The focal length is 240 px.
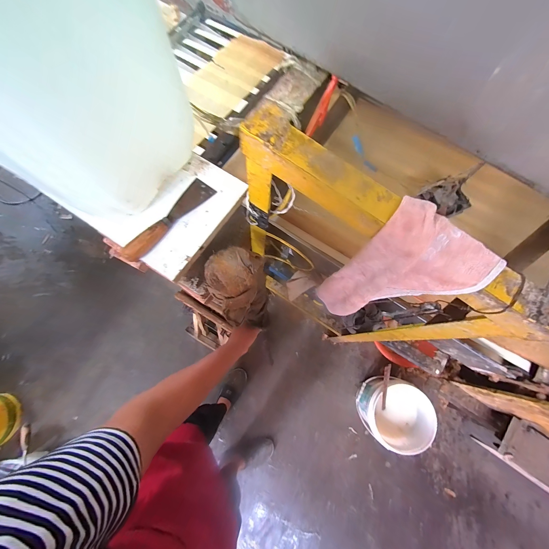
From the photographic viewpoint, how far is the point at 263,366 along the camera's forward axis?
122.8 cm

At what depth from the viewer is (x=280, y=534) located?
40.64 inches

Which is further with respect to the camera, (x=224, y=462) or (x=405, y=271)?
(x=224, y=462)

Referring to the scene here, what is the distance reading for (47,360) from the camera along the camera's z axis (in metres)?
1.265

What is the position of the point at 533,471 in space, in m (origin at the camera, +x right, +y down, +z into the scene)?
(0.862, 0.656, 0.793)

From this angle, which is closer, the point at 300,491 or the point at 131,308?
the point at 300,491

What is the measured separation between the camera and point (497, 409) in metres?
0.866

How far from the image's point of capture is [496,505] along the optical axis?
108.1 cm

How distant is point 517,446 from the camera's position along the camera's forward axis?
0.803 meters

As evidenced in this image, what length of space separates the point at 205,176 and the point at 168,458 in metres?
0.594

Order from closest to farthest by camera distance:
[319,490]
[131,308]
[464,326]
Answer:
1. [464,326]
2. [319,490]
3. [131,308]

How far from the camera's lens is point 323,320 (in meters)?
0.979

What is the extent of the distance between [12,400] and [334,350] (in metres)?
1.589

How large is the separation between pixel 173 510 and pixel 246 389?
769mm

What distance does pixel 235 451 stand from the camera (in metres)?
1.095

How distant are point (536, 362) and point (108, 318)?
70.17 inches

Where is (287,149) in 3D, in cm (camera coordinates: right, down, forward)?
(1.4, -14.0, 26.6)

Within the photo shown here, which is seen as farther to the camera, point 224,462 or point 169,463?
point 224,462

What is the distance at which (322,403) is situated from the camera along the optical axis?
119.4 centimetres

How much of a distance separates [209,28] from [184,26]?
11.7 centimetres

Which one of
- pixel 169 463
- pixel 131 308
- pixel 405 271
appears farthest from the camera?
pixel 131 308

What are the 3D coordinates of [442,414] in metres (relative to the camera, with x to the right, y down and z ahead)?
(0.826, 0.692, 1.171)

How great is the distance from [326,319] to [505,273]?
2.443ft
